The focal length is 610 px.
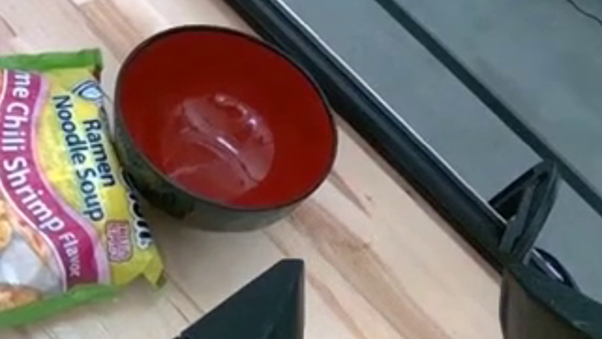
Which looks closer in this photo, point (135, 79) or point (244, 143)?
point (135, 79)

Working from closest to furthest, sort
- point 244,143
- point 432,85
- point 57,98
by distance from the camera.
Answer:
point 57,98, point 244,143, point 432,85

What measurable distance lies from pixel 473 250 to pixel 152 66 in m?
0.247

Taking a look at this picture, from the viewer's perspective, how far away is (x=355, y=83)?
1.454 ft

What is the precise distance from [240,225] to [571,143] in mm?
2041

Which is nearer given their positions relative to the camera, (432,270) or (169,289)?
(169,289)

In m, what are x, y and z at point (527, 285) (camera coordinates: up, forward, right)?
(-0.018, 0.090, 0.034)

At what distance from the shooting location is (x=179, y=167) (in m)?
0.316

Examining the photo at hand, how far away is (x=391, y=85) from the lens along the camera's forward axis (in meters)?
1.882

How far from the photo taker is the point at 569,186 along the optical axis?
1.948 metres

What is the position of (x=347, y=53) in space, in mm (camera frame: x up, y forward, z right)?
(357, 1890, 149)

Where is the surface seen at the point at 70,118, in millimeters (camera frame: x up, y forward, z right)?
(24, 307, -111)

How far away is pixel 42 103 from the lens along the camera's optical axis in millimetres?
306

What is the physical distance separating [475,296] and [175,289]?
0.652 feet

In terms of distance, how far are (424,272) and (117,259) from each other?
0.199m

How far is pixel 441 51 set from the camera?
2.082 m

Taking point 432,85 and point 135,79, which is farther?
point 432,85

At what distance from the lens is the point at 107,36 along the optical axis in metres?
0.399

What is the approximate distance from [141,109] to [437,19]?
202.1cm

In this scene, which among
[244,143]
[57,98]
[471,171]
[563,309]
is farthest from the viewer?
[471,171]

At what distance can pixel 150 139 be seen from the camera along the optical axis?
1.038ft

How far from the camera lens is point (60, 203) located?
28.4cm

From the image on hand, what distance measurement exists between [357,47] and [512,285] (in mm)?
1876
